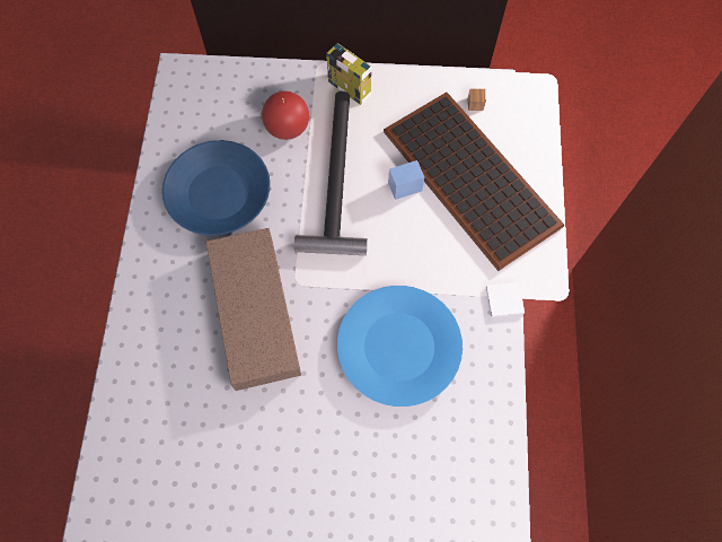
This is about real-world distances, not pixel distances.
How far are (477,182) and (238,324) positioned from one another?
43.3 cm

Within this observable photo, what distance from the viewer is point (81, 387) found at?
6.226 ft

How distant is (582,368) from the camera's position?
6.180 ft

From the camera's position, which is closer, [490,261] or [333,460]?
[333,460]

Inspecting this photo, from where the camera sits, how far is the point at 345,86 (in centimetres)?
116.3

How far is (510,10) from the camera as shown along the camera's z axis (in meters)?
2.391

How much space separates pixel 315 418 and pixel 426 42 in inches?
35.20

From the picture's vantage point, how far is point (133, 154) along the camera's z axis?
2.173m

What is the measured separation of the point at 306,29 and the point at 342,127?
0.460 meters

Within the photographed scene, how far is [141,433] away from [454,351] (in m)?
0.453

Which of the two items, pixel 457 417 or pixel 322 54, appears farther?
pixel 322 54

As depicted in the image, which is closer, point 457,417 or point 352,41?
point 457,417

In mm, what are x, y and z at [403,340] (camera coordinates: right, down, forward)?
(62, 101, 1020)

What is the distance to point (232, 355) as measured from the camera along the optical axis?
97.2 centimetres

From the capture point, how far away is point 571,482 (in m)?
1.810

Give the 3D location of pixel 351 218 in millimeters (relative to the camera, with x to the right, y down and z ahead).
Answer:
(-15, -82, 1098)

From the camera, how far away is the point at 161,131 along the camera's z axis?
1.157 metres

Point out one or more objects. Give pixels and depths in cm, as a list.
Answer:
- box (252, 309): 99.7 cm
- plate (216, 188): 111.4 cm
- keyboard (474, 181): 110.5 cm
